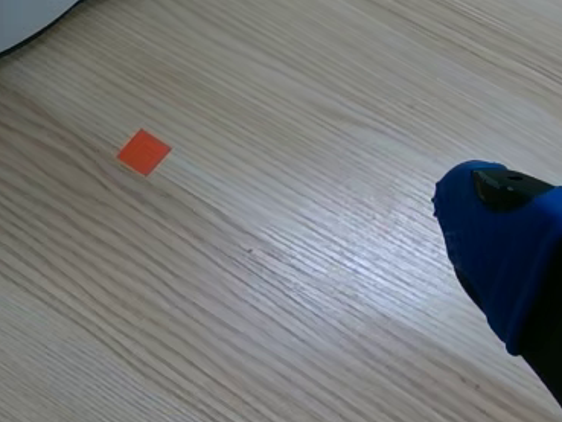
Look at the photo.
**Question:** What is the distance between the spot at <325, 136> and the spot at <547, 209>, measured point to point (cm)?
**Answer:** I get 22.9 centimeters.

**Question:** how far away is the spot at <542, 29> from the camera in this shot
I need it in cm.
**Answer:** Somewhere near 37.4 centimeters.

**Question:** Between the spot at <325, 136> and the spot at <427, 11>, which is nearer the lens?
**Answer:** The closer one is the spot at <325, 136>.

